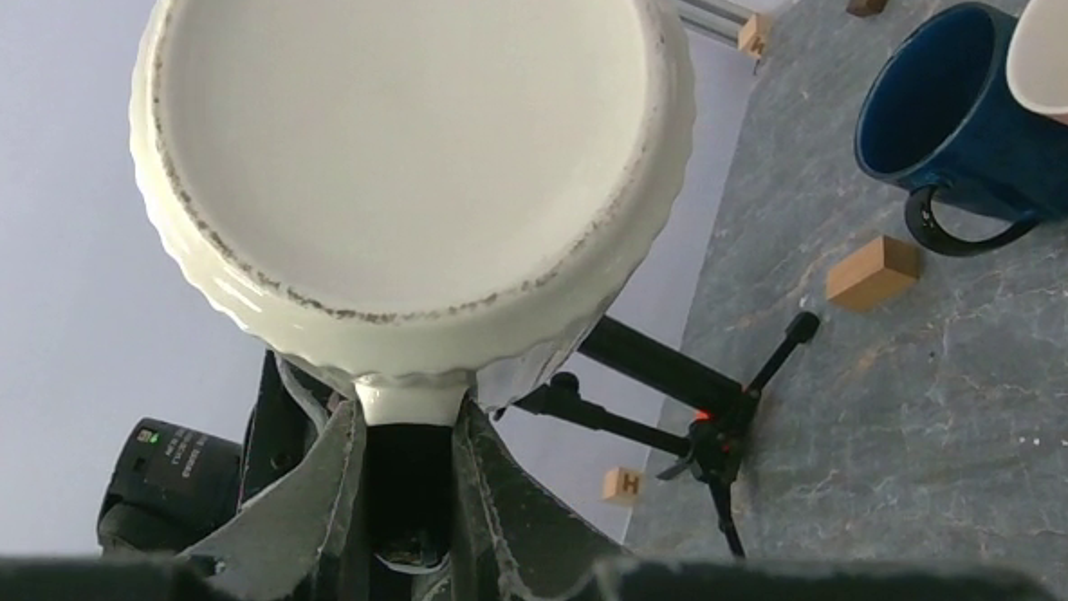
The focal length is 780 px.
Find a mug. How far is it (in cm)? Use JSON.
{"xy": [953, 145], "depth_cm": 35.0}
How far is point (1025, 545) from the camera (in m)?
0.34
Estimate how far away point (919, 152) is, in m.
0.41
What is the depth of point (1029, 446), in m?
0.36
